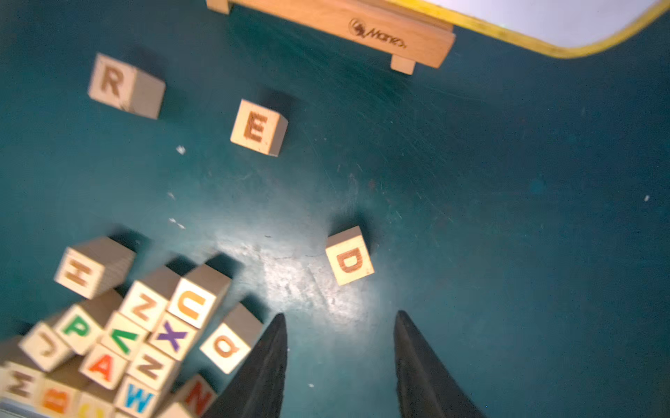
- What is the depth value of point (x=561, y=46)? Round it. Tell me briefly.
- Depth: 13 cm.
- Now find how far point (x=492, y=152) is from point (x=511, y=227). Round it. Tell me briefly.
- About 6 cm apart.
- What's the camera depth reading for point (x=511, y=227)? Round it. Answer in a sentence.
- Its depth is about 21 cm.
